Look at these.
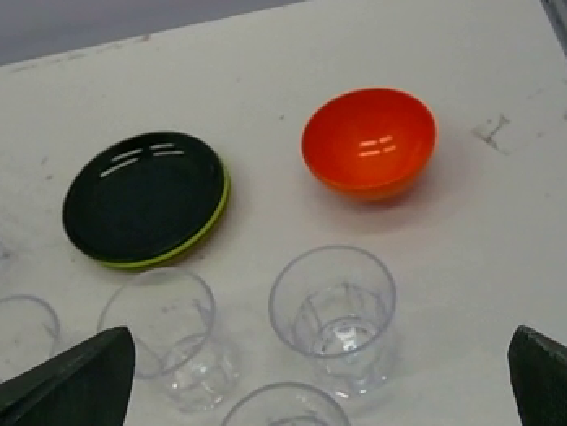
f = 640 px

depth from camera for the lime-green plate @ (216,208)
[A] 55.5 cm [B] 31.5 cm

[A] 55.5 cm

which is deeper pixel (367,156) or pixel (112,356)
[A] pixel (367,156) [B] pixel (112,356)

[A] pixel (367,156)

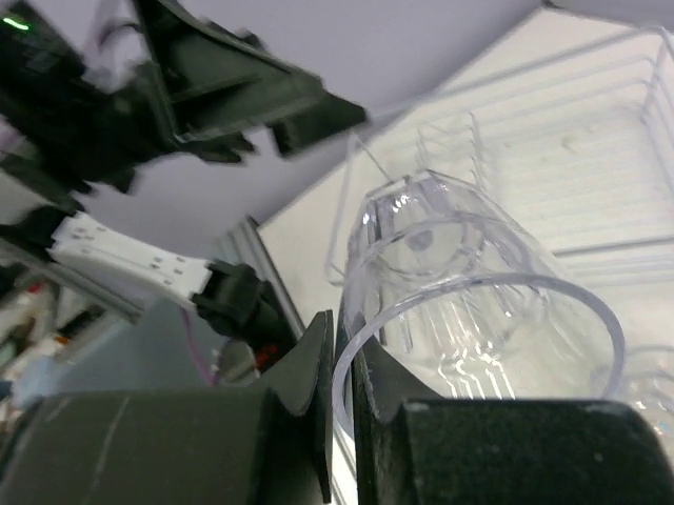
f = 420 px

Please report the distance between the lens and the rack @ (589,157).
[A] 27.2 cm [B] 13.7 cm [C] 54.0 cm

[C] 54.0 cm

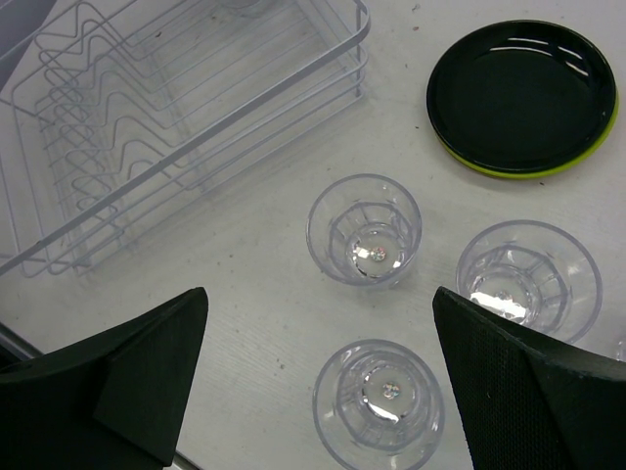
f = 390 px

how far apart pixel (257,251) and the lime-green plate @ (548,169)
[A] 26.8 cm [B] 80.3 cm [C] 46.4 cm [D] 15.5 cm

[A] 26.8 cm

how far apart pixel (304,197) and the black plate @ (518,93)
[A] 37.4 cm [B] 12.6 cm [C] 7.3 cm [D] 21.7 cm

[D] 21.7 cm

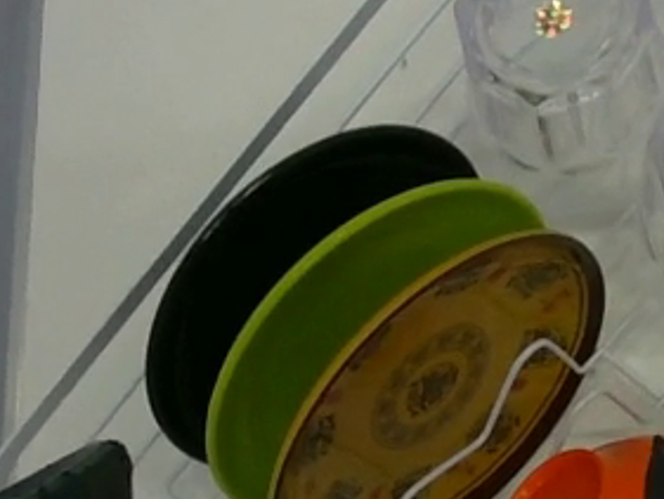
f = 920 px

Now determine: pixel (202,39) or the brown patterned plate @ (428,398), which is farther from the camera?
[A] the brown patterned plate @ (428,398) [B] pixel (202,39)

[B] pixel (202,39)

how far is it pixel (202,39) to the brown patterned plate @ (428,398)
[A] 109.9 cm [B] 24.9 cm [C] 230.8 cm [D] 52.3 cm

[B] 24.9 cm

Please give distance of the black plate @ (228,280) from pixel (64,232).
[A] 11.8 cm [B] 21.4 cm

[B] 21.4 cm

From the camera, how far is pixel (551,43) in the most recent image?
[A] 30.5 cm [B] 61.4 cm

[A] 30.5 cm

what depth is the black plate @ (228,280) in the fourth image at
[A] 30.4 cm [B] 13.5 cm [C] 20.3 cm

[A] 30.4 cm

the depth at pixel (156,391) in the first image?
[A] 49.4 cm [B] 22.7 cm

[A] 49.4 cm

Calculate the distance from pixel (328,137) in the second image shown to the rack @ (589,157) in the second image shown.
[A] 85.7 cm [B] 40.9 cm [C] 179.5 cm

[B] 40.9 cm

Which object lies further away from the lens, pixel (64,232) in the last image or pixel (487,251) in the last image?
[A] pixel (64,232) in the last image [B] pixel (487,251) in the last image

[A] pixel (64,232) in the last image

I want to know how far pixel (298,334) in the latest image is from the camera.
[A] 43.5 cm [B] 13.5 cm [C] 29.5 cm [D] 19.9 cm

[C] 29.5 cm

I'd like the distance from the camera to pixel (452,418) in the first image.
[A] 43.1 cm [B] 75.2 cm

[A] 43.1 cm

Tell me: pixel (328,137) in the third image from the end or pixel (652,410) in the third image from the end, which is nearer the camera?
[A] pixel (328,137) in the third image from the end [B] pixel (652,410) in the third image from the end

[A] pixel (328,137) in the third image from the end

